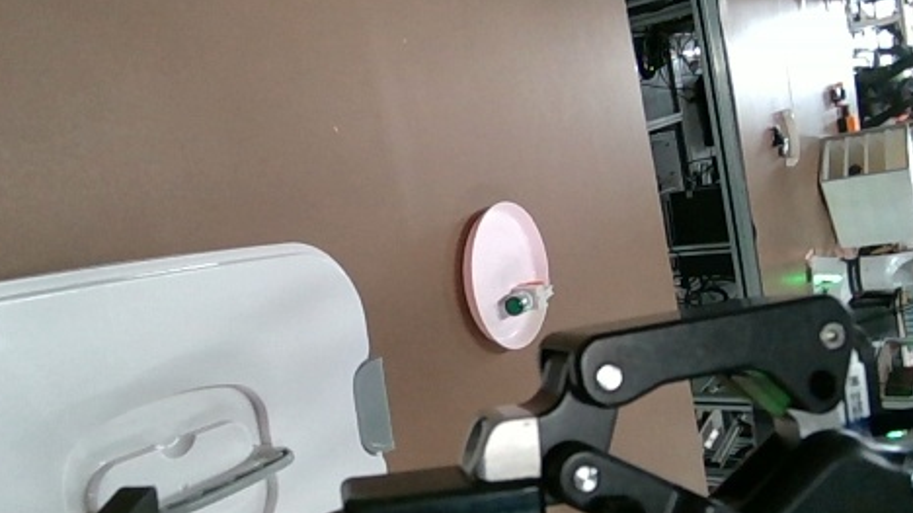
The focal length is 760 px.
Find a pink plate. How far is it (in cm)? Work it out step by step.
Location: (504, 258)
Endpoints: (507, 203), (507, 348)
Size in pixels = 348 - 203 = 145 px
Physical size ≈ 18.1 cm
Depth = focal length × physical size / size in pixels = 760 × 18.1 / 145 = 94.9 cm
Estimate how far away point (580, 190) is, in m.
1.169
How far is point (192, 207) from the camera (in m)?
0.600
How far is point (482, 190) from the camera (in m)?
0.945
